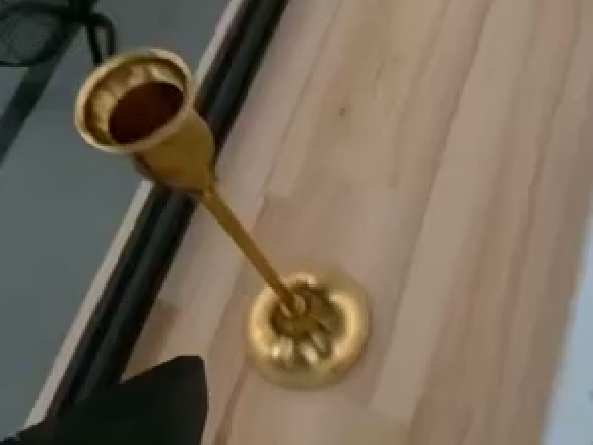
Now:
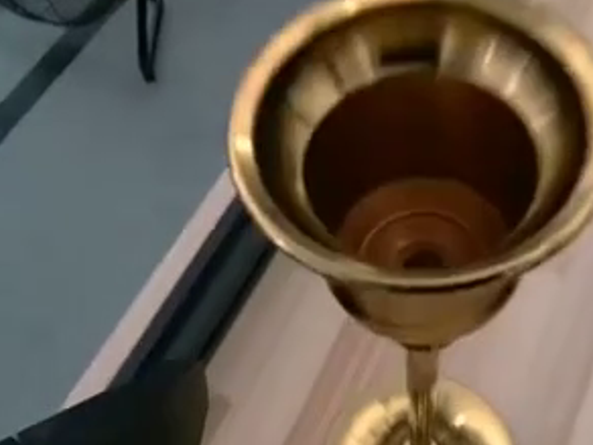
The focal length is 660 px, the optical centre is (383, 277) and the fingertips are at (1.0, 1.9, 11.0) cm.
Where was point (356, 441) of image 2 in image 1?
[259, 319]
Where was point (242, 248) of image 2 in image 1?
[167, 213]
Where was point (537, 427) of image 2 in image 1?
[380, 278]
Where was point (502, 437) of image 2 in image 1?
[354, 289]
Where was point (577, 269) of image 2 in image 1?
[402, 184]
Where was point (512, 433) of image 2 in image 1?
[364, 287]
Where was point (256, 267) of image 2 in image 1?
[180, 223]
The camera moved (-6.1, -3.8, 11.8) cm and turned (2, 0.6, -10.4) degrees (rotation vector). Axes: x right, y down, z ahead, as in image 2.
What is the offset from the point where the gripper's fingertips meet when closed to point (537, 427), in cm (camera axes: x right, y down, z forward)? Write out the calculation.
Same point in image 1: (380, 278)
Lens distortion: small
With the camera's turn undone = (380, 278) rotated by (-2, -0.6, 10.4) degrees = (371, 300)
Disparity in x = 371 - 537 = -166 px
Pixels from centre = 371 - 383 = -12 px
Depth = (focal length * move right - pixels from centre * move ahead) / disparity = (660 * (-6.1) - (-12) * 11.8) / (-166) = (-4026 - (-141.6)) / (-166) = -3884.4 / (-166) = 23.4 cm
Right of the camera = (x - centre x) * depth / focal length = (537 - 383) * 23.4 / 660 = 5.5 cm
Down from the camera = (y - centre y) * depth / focal length = (427 - 277) * 23.4 / 660 = 5.3 cm
From the fingertips = (right, down, depth) - fingertips = (5.5, 5.3, 23.4) - (1.0, 1.9, 11.0) = (4.5, 3.4, 12.4) cm
If I closed now, would that point be between the fingertips? no
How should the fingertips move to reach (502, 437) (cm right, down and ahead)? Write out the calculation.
Same point in image 1: (354, 289)
Lens distortion: small
With the camera's turn undone = (354, 289) rotated by (-2, -0.6, 10.4) degrees = (343, 306)
Disparity in x = 343 - 502 = -159 px
Pixels from centre = 343 - 383 = -40 px
Depth = (focal length * move right - pixels from centre * move ahead) / disparity = (660 * (-6.1) - (-40) * 11.8) / (-159) = (-4026 - (-472)) / (-159) = -3554 / (-159) = 22.4 cm
Right of the camera = (x - centre x) * depth / focal length = (502 - 383) * 22.4 / 660 = 4.0 cm
Down from the camera = (y - centre y) * depth / focal length = (437 - 277) * 22.4 / 660 = 5.4 cm
From the fingertips = (right, down, depth) - fingertips = (4.0, 5.4, 22.4) - (1.0, 1.9, 11.0) = (3.0, 3.5, 11.4) cm
If I closed now, would that point be between the fingertips? no
